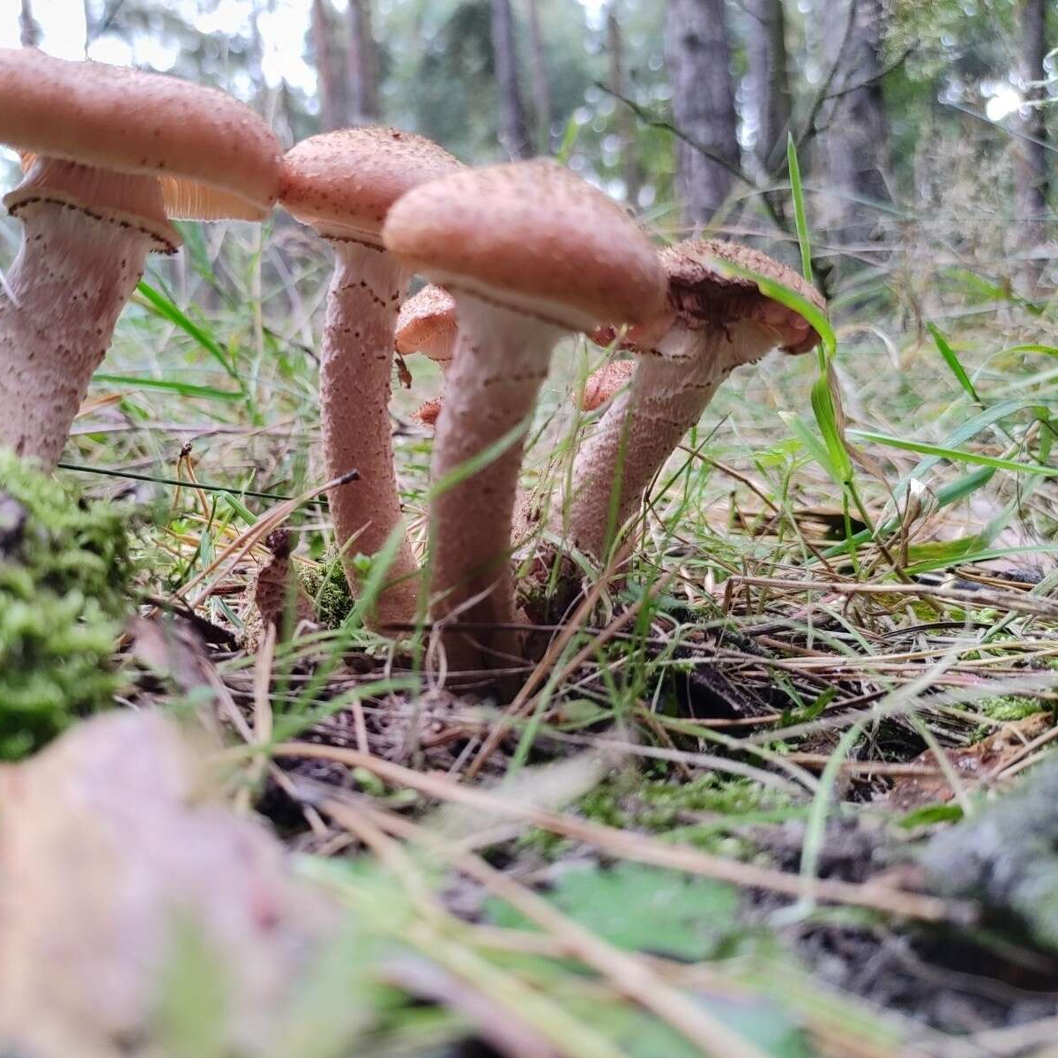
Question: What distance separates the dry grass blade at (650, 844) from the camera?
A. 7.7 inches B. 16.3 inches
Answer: A

